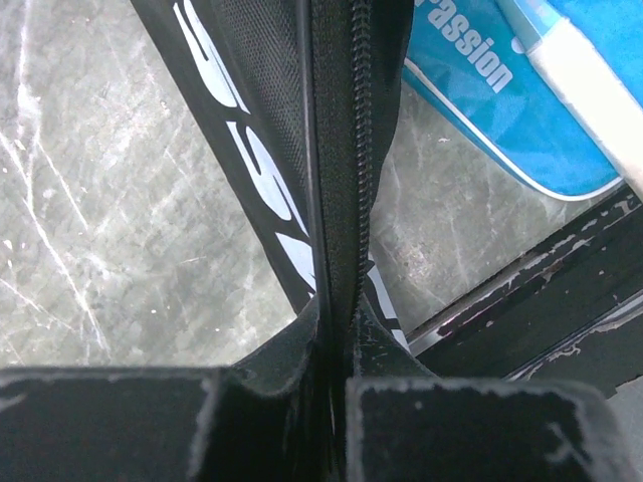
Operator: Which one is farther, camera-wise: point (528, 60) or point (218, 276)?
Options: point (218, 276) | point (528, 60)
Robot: point (218, 276)
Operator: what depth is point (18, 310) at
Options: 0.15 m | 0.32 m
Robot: 0.32 m
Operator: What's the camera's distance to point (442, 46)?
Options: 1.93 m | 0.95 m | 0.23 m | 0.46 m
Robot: 0.23 m
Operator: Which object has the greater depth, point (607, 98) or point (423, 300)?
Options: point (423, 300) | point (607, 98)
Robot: point (423, 300)
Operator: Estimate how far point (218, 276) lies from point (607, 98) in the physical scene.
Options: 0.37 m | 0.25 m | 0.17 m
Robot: 0.25 m
